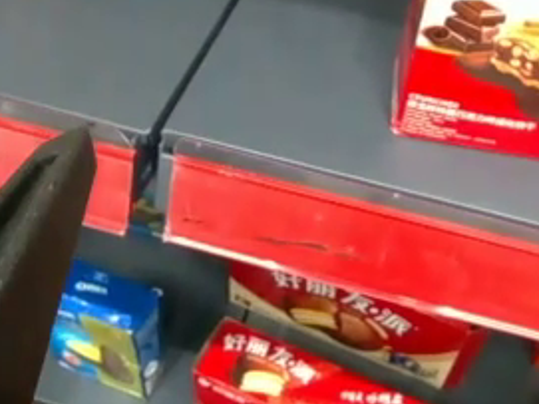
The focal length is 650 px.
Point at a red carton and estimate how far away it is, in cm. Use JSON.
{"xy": [426, 345], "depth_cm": 61.2}
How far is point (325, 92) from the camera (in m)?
0.322
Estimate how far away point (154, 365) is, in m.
0.615
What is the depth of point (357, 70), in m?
0.334
